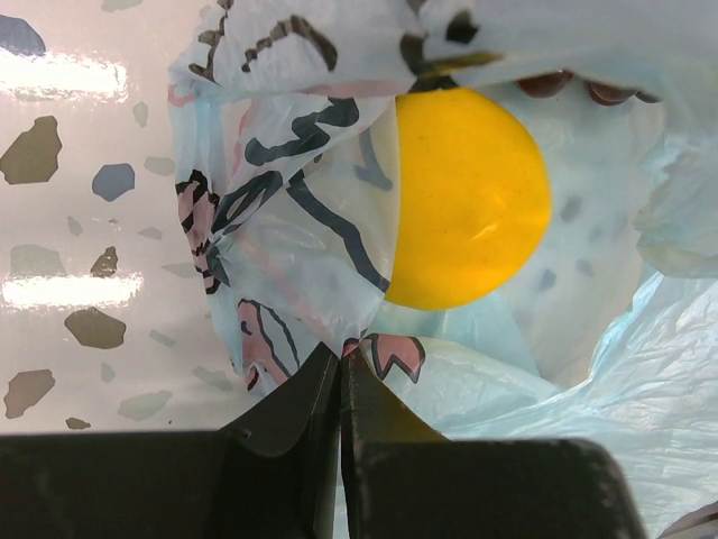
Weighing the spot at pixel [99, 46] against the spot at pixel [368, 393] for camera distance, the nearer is the spot at pixel [368, 393].
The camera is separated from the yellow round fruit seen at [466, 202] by 154 millimetres.
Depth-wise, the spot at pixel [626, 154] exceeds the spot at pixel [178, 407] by 57 millimetres.
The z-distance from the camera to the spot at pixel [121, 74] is 153 millimetres.
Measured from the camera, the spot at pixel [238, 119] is 157 millimetres away.
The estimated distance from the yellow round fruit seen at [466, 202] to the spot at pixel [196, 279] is 110 millimetres.
